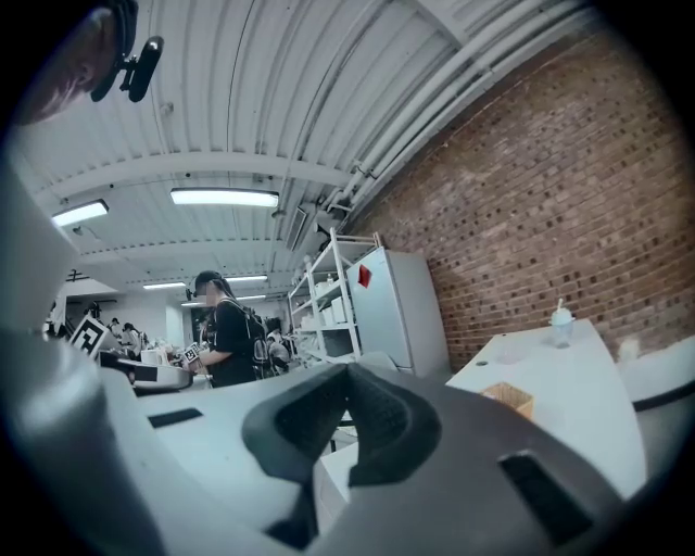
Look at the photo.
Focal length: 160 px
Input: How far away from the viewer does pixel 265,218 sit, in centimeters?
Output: approx. 251.3 centimeters
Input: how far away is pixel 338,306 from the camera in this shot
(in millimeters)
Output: approx. 1736 millimeters
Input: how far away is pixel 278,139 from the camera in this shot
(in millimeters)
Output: approx. 1282 millimeters
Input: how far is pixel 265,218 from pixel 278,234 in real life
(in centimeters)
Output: approx. 57.4 centimeters
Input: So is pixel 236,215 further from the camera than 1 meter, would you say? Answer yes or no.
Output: yes
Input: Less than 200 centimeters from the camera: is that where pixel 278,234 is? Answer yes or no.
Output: no
